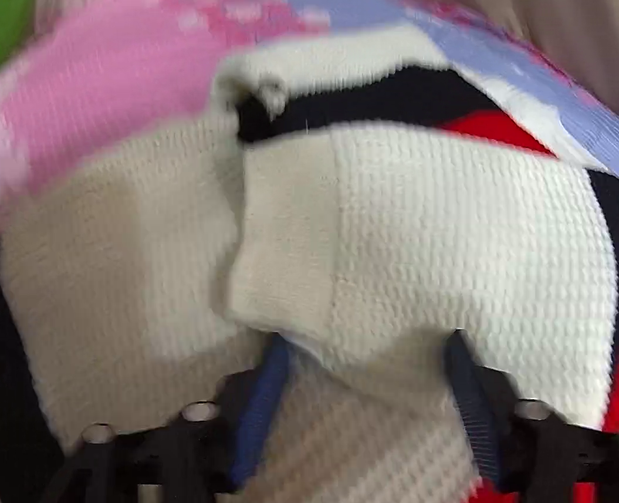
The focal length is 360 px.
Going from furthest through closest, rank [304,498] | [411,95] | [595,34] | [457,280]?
[595,34]
[411,95]
[457,280]
[304,498]

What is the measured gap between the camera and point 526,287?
0.115m

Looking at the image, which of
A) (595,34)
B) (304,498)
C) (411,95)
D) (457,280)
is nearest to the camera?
(304,498)

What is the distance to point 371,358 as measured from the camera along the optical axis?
120 millimetres

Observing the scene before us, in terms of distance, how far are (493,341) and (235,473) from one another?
0.095m

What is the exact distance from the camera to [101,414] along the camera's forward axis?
0.107m

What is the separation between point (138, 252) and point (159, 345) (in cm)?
4.4

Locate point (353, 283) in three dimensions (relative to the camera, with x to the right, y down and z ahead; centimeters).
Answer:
(1.6, 1.1, 13.0)

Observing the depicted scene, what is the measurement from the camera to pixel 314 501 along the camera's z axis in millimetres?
96

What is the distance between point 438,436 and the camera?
108 mm

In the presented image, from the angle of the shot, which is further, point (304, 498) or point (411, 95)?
point (411, 95)

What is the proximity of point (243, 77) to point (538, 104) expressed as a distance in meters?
0.210

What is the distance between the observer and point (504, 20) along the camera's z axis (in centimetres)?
36.9

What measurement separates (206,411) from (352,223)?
0.085 meters

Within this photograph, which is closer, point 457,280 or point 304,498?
point 304,498

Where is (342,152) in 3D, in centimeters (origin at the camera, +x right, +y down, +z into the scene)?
(1.3, -4.0, 14.4)

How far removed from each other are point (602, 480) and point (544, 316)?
69mm

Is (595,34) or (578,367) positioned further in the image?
(595,34)

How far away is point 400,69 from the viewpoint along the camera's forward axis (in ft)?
0.628

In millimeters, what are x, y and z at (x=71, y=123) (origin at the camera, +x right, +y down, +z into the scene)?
(-169, -86, 200)

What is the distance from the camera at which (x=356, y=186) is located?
0.455 feet

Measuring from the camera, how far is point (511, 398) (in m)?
0.076

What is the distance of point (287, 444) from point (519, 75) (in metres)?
0.345
